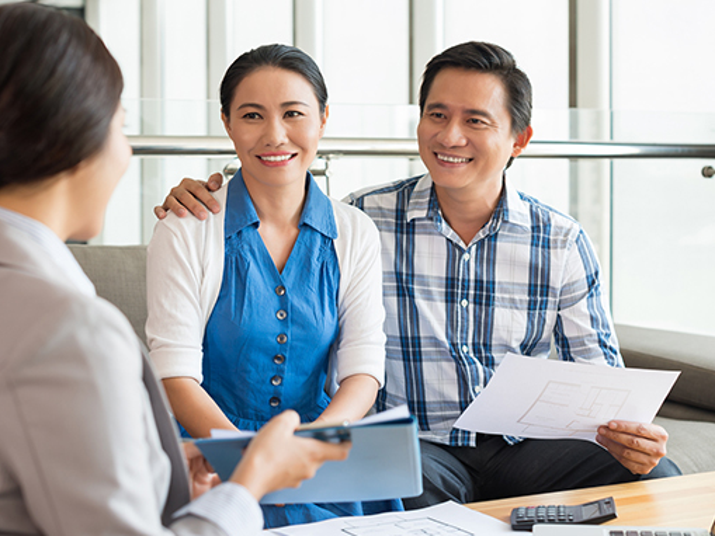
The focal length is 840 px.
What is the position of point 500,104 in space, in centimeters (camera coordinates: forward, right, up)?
(184, 31, 35)

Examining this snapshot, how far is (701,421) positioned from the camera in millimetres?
2226

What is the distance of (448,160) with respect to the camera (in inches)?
71.7

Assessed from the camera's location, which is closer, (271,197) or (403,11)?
(271,197)

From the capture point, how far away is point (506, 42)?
162 inches

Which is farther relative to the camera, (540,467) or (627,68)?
(627,68)

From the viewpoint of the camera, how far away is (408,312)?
1.83m

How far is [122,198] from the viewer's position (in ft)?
9.34

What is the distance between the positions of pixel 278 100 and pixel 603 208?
2.27m

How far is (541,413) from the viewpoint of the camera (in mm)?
1505

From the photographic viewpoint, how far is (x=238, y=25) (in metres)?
6.09

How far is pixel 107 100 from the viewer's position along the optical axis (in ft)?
2.63

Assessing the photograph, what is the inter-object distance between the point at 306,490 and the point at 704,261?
2.66 meters

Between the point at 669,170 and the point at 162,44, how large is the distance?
448 centimetres

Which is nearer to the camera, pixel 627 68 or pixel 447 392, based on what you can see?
pixel 447 392

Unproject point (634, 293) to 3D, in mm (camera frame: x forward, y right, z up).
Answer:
(3538, 1145, -108)

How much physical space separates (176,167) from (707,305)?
2.08 metres

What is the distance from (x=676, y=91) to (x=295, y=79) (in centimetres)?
234

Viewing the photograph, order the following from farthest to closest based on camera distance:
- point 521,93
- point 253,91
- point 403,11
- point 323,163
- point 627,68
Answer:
point 403,11 → point 627,68 → point 323,163 → point 521,93 → point 253,91

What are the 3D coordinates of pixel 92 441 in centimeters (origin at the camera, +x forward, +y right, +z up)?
(66, -21, -14)

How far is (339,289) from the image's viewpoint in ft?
5.34

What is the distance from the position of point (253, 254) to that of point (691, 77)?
245 cm

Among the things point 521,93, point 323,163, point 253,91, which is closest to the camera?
point 253,91
